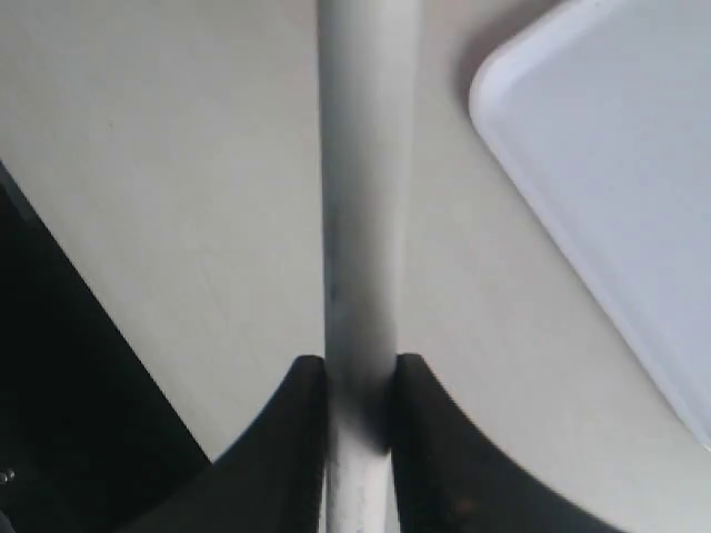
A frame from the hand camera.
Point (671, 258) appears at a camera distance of 295 mm.
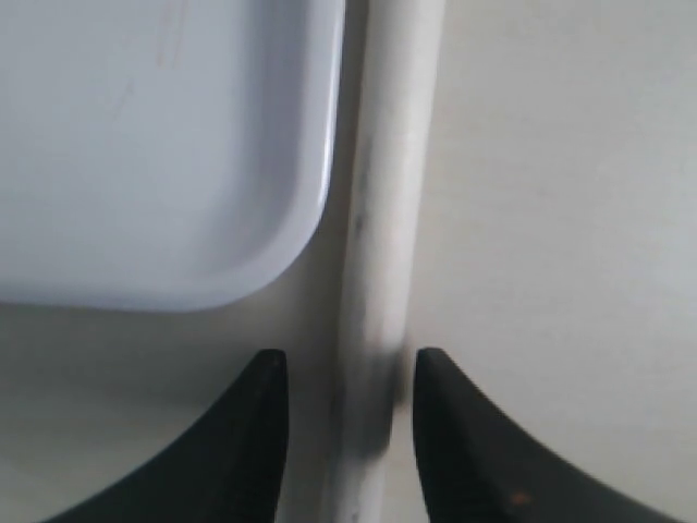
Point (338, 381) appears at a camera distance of 119 mm.
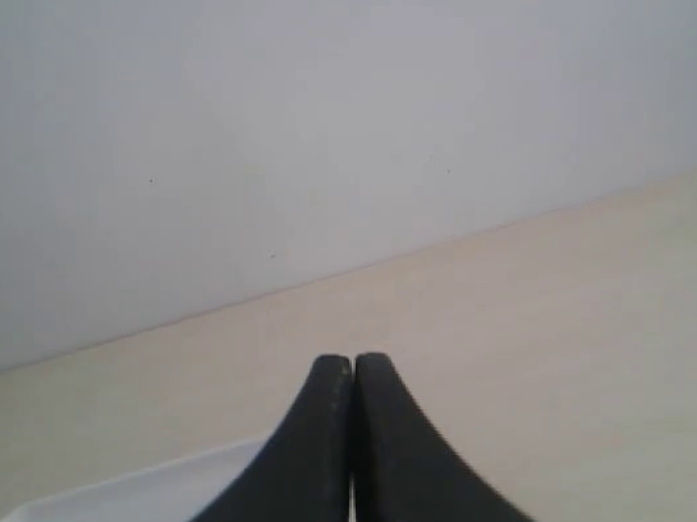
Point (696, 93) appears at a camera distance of 632 mm.
